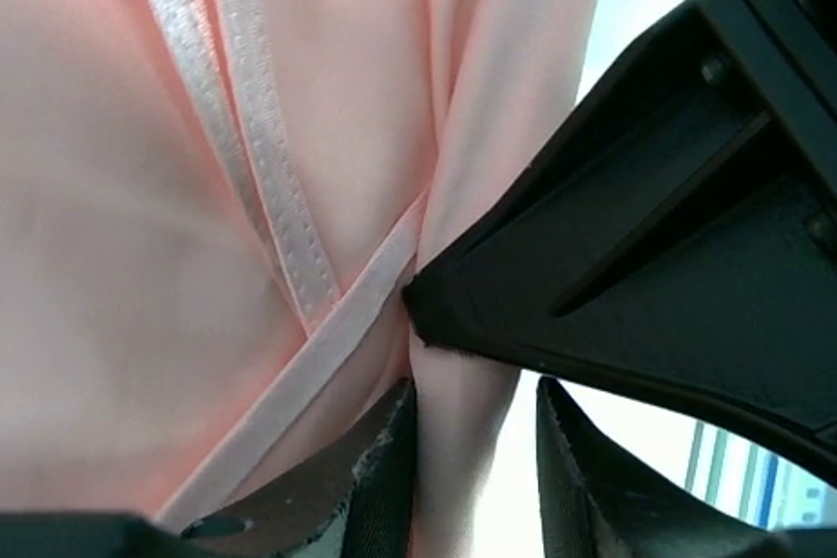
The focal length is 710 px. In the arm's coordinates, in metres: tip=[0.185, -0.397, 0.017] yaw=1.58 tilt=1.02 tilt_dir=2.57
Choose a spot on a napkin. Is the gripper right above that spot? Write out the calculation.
Napkin: at (67, 189)
Going straight down, the gripper lands at: (467, 389)
Offset right in the picture: about -0.072 m
Offset up in the picture: about 0.040 m
Picture right, in the arm's axes = (cos(yaw), sin(yaw)) = (cos(1.58), sin(1.58)) = (-0.009, 1.000)
Picture up, in the arm's axes = (-sin(yaw), cos(yaw)) = (-1.000, -0.009)
Move = offset right * picture right + offset up * picture up = -0.072 * (-0.009, 1.000) + 0.040 * (-1.000, -0.009) = (-0.039, -0.072) m
Target = tip + move = (0.185, -0.397) + (-0.039, -0.072) = (0.146, -0.469) m
Length of the move = sqrt((-0.039)^2 + (-0.072)^2) = 0.082 m
Lined up (within 0.02 m)? 0.082 >= 0.02, so no
